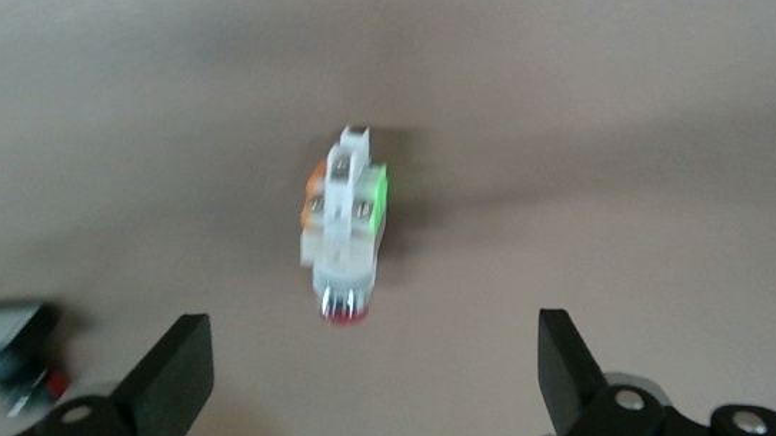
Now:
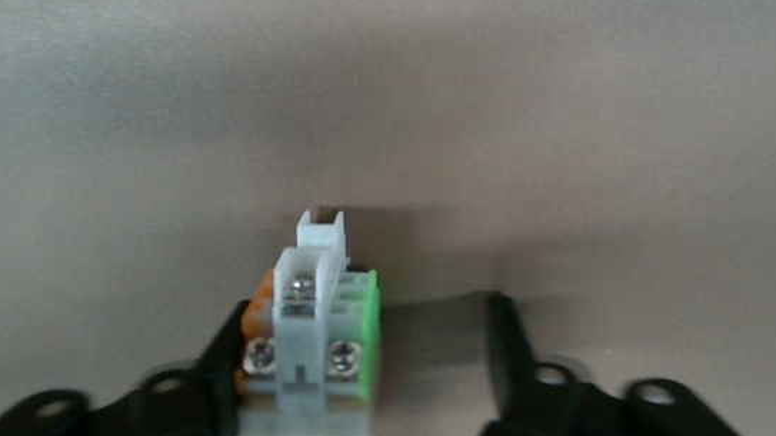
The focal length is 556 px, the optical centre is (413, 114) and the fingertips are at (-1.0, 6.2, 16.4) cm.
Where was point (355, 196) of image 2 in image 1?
[376, 120]
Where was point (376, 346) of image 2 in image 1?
[382, 206]
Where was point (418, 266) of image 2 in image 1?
[413, 167]
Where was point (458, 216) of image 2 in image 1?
[440, 136]
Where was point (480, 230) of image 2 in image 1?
[454, 146]
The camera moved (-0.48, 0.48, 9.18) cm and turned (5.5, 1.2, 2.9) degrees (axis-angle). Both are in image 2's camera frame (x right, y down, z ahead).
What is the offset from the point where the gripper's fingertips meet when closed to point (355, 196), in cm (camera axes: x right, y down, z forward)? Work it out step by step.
Same point in image 1: (376, 120)
Lens distortion: small
With the camera's turn undone = (376, 120) rotated by (-5.5, -1.2, -2.9) degrees = (366, 176)
Disparity in y = 176 - 196 = -20 px
Pixels from centre = 176 - 114 = 62 px
Depth = (focal length * move down - pixels from centre * move ahead) / disparity = (556 * 0.48 - 62 * 9.18) / (-20) = (266.88 - 569.16) / (-20) = -302.28 / (-20) = 15.1 cm
Right of the camera = (x - centre x) * depth / focal length = (355 - 413) * 15.1 / 556 = -1.6 cm
Down from the camera = (y - centre y) * depth / focal length = (196 - 114) * 15.1 / 556 = 2.2 cm
From the fingertips = (right, down, depth) - fingertips = (-1.6, 2.2, 15.1) - (-1.0, 6.2, 16.4) = (-0.6, -4.0, -1.3) cm
Between the fingers? no
